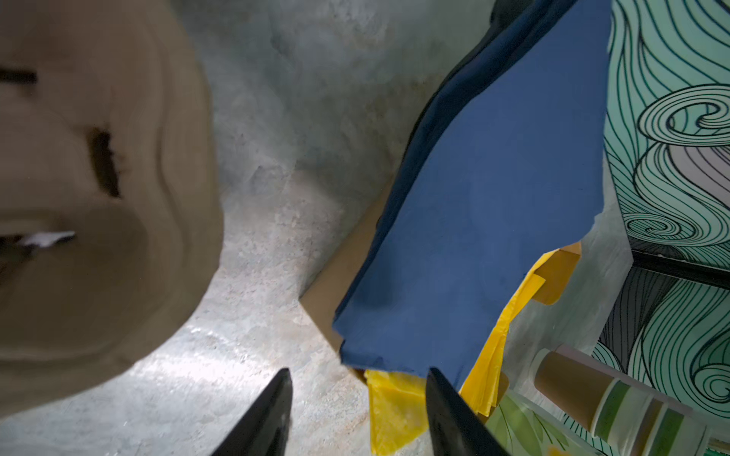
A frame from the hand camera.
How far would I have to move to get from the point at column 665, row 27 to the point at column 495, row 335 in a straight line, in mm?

around 358 millimetres

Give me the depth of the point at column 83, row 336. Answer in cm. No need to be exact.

around 7 centimetres

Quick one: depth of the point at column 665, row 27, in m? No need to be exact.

around 0.27 metres

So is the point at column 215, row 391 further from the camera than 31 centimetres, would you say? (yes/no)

no

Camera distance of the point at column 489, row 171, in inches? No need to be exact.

around 6 inches

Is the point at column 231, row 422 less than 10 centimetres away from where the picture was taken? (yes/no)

no

